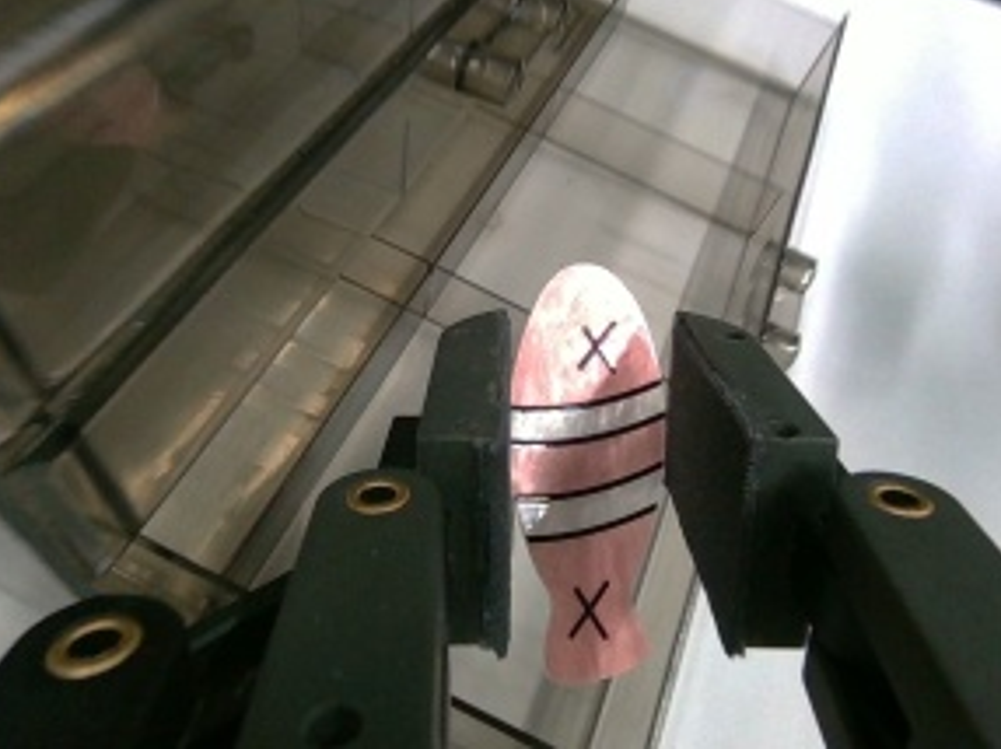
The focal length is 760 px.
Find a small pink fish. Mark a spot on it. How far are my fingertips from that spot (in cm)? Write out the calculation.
Where the fingertips would meet: at (590, 379), depth ≈ 11.4 cm
Small pink fish: at (589, 379), depth ≈ 9.5 cm
Ahead = object depth - fingertip depth = 9.5 - 11.4 = -1.9 cm
Right of the fingertips ≈ -0.2 cm
Down from the fingertips ≈ -0.1 cm
Straight-line distance = sqrt(ahead^2 + right^2 + down^2) = sqrt((-1.9)^2 + (-0.2)^2 + (-0.1)^2) = 1.9 cm
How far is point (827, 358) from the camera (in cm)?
18.8
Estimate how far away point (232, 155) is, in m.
0.081
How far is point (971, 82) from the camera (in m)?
0.276
